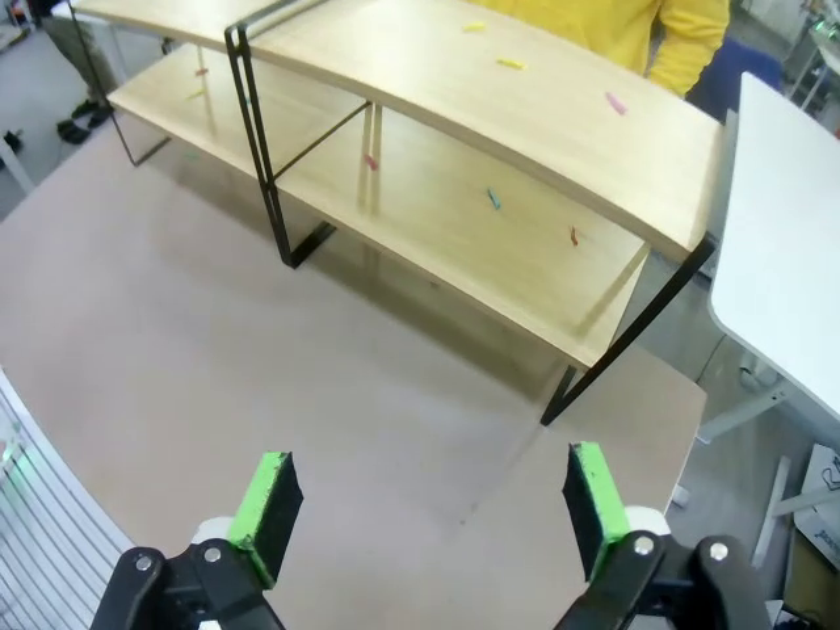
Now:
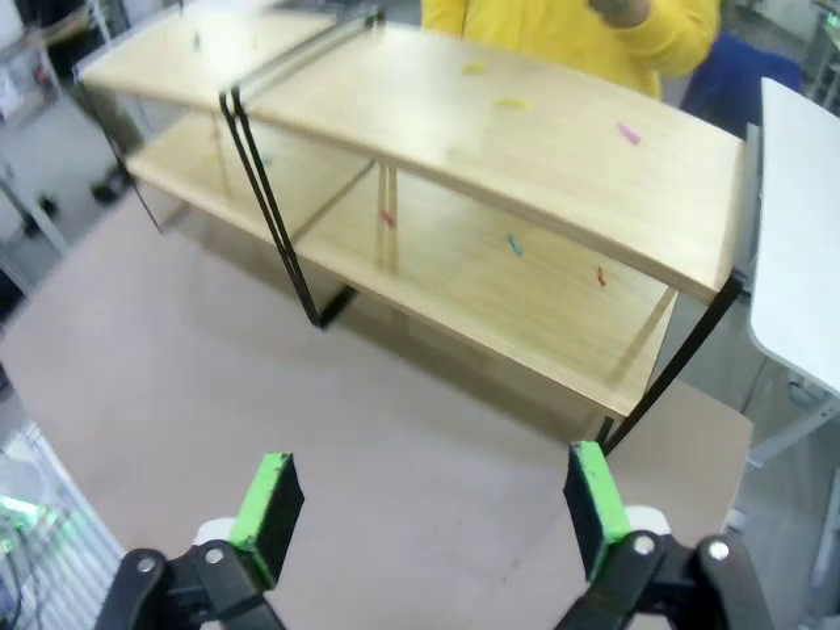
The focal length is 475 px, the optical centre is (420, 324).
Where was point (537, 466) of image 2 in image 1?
[498, 414]
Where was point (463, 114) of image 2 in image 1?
[463, 68]
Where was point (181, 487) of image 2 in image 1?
[146, 421]
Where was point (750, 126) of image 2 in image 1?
[729, 112]
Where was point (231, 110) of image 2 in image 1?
[236, 44]
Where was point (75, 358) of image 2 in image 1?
[42, 290]
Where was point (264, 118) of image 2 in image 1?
[268, 54]
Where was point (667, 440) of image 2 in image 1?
[623, 400]
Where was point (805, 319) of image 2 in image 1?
[762, 302]
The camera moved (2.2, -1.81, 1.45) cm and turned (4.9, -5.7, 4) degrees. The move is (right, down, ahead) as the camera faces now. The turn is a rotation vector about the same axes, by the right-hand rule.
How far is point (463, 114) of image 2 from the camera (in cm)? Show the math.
Same point in image 1: (463, 68)
Lens distortion: too large to triangulate
Depth ≈ 33.4 cm
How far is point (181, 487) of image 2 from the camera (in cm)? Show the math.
Same point in image 1: (146, 421)
Lens distortion: too large to triangulate
Depth ≈ 53.1 cm
